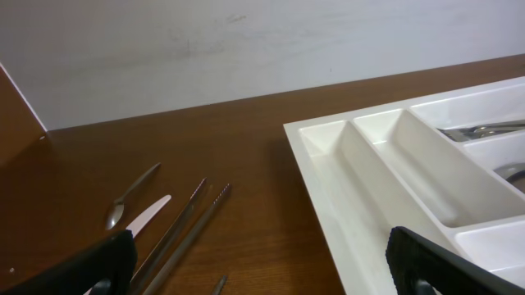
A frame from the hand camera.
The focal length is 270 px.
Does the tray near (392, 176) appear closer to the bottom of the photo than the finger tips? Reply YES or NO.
NO.
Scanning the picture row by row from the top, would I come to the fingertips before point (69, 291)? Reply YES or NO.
YES.
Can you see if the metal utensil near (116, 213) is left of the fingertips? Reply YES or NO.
YES
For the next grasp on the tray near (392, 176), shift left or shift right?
Relative to the end effector, the tray near (392, 176) falls on the right.
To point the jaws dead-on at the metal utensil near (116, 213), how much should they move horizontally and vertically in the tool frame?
The alignment correction needed for the metal utensil near (116, 213) in the gripper's own frame is 19.8 centimeters to the left and 16.3 centimeters down.
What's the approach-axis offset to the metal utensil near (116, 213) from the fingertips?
In the gripper's forward direction, the gap from the tips to the metal utensil near (116, 213) measures 20.9 centimeters.
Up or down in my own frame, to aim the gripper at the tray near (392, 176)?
To aim directly at the tray near (392, 176), the end effector must shift, in its own frame, down.
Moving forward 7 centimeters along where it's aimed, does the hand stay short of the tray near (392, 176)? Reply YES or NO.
YES
